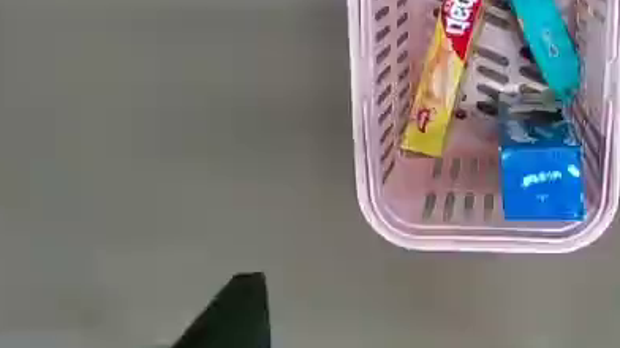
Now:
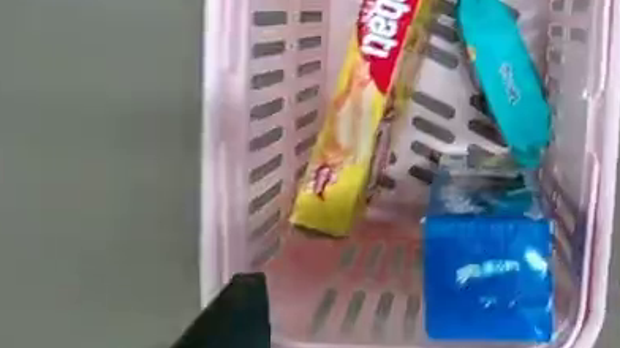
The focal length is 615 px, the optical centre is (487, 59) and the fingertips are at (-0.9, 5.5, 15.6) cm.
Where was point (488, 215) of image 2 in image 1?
[541, 144]
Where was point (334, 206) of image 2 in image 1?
[431, 137]
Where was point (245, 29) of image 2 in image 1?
[371, 26]
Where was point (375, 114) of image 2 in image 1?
[457, 74]
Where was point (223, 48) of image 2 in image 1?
[361, 44]
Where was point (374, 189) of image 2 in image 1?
[454, 121]
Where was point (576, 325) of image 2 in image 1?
[600, 208]
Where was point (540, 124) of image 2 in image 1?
[572, 72]
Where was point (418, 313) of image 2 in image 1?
[493, 205]
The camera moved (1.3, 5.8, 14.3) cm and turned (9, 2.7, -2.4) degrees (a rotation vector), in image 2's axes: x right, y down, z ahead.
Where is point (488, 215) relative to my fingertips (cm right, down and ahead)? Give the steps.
In image 1: (541, 144)
Lens distortion: small
Without the rotation = (541, 144) rotated by (-9, -2.7, 2.4) degrees = (507, 247)
Disparity in y = 247 - 215 = 32 px
Pixels from centre = 247 - 59 = 188 px
Depth = (focal length × move down - pixels from centre × move ahead) / disparity = (615 × 5.8 - 188 × 14.3) / 32 = (3567 - 2688.4) / 32 = 878.6 / 32 = 27.5 cm
Right of the camera = (x - centre x) × depth / focal length = (488 - 487) × 27.5 / 615 = 0.0 cm
Down from the camera = (y - centre y) × depth / focal length = (215 - 59) × 27.5 / 615 = 7.0 cm
From the fingertips = (right, down, depth) - fingertips = (0.0, 7.0, 27.5) - (-0.9, 5.5, 15.6) = (0.9, 1.5, 11.9) cm
Would closing now pinch that exact spot? no
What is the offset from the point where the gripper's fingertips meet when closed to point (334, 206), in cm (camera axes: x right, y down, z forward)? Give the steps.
In image 1: (431, 137)
Lens distortion: small
Without the rotation = (431, 137) rotated by (-9, -2.7, 2.4) degrees = (394, 236)
Disparity in x = 394 - 334 = 60 px
Pixels from centre = 394 - 487 = -93 px
Depth = (focal length × move right - pixels from centre × move ahead) / disparity = (615 × 1.3 - (-93) × 14.3) / 60 = (799.5 - (-1329.9)) / 60 = 2129.4 / 60 = 35.5 cm
Right of the camera = (x - centre x) × depth / focal length = (334 - 487) × 35.5 / 615 = -8.8 cm
Down from the camera = (y - centre y) × depth / focal length = (206 - 59) × 35.5 / 615 = 8.5 cm
From the fingertips = (right, down, depth) - fingertips = (-8.8, 8.5, 35.5) - (-0.9, 5.5, 15.6) = (-7.9, 3.0, 19.9) cm
Would closing now pinch that exact spot? no
